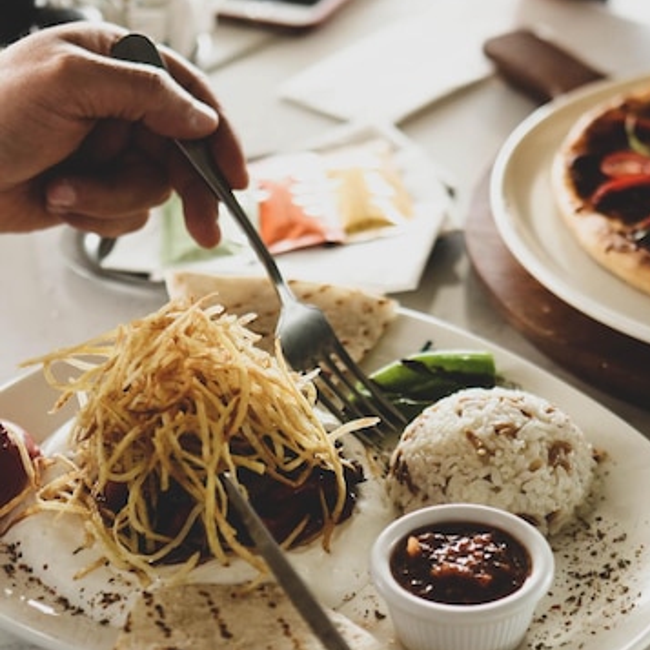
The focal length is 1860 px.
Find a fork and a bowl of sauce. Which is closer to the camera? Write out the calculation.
Fork: at (295, 314), depth ≈ 78.9 cm
Bowl of sauce: at (461, 581), depth ≈ 65.1 cm
Depths: 65.1 < 78.9
Closer: bowl of sauce
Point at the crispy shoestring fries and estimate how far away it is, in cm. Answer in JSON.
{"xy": [182, 432], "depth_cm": 70.9}
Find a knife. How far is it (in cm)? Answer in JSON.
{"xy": [315, 614], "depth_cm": 58.1}
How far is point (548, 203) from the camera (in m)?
0.935
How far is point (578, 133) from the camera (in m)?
0.969
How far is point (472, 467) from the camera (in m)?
0.703
